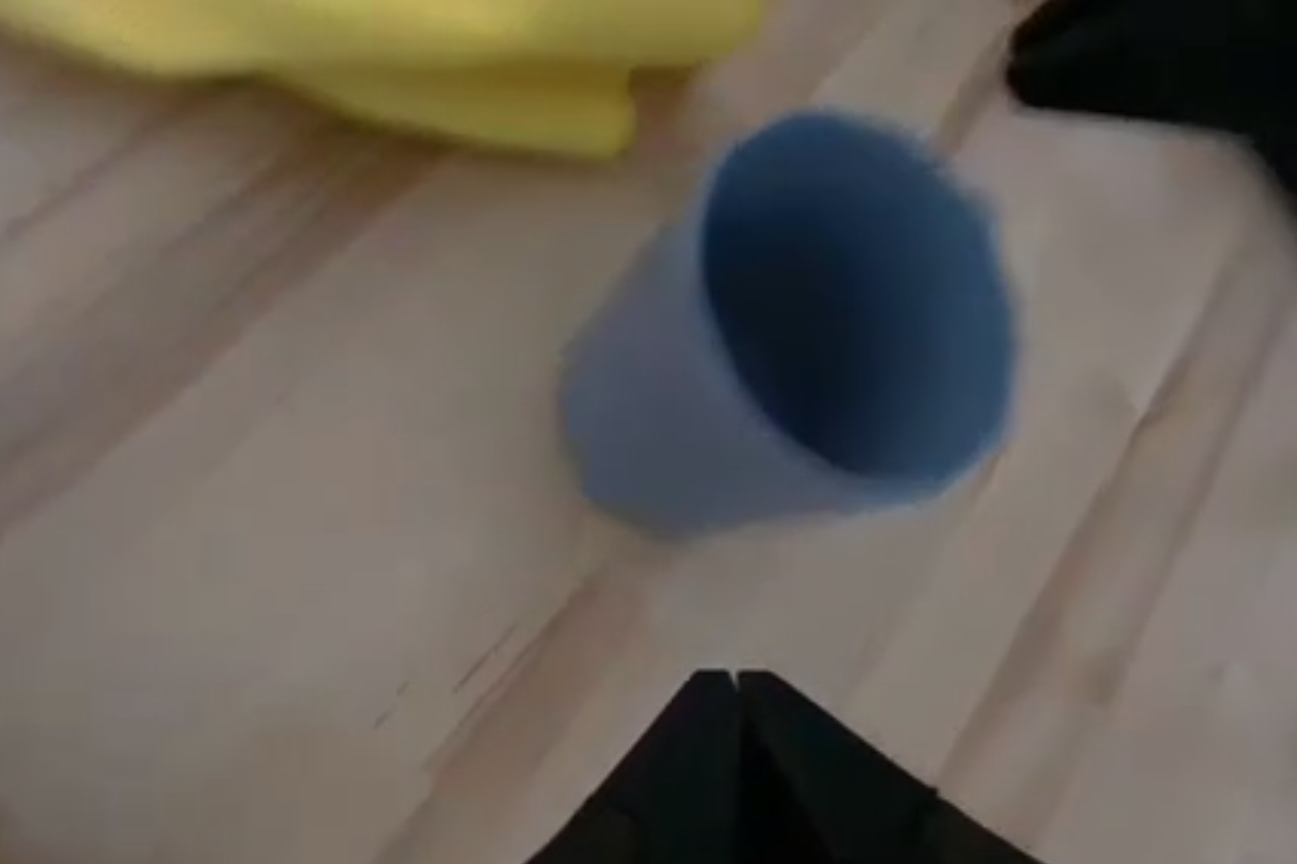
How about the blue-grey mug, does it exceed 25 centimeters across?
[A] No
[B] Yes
A
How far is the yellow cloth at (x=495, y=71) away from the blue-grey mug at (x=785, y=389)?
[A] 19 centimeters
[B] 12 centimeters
B
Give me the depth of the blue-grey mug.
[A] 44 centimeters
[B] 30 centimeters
B
